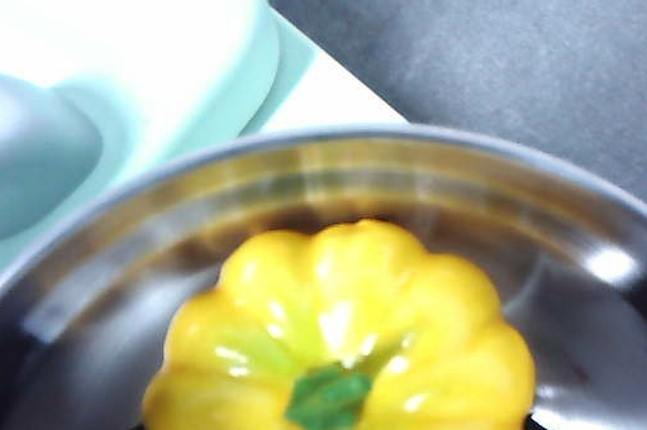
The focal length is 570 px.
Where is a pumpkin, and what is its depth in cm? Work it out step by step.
Position in the image: (341, 409)
Opposite edges: (144, 412), (526, 412)
Size in the image = 526 - 144 = 382 px
Physical size ≈ 7.2 cm
Distance = focal length × physical size / size in the image = 570 × 7.2 / 382 = 10.7 cm
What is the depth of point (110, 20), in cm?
14.3
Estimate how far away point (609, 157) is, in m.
0.230
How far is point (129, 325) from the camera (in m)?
0.131
